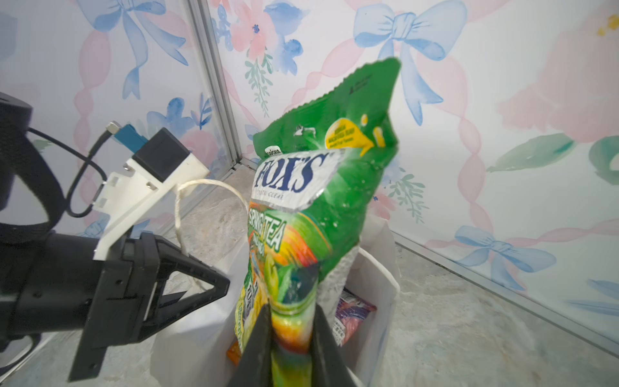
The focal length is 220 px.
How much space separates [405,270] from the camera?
0.467 m

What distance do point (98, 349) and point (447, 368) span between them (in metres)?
0.481

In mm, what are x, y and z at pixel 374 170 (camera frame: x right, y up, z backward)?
(26, 7, -69)

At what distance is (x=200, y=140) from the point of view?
0.604m

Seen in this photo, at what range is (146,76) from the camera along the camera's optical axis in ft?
1.433

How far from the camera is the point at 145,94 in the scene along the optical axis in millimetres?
448

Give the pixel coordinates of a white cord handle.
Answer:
[209, 182]

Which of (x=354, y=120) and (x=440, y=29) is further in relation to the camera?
(x=440, y=29)

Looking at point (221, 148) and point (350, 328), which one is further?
point (221, 148)

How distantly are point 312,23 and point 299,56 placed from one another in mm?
58

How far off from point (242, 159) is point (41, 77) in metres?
0.456

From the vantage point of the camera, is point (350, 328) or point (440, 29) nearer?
point (350, 328)

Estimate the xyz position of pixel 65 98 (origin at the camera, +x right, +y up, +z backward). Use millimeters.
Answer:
(-366, 145, -349)

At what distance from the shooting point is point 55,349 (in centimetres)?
38.9

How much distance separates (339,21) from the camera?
344 millimetres

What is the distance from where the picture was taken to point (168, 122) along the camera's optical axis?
510 mm

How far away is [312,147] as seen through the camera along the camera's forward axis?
91mm

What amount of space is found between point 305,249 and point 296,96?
0.456 meters
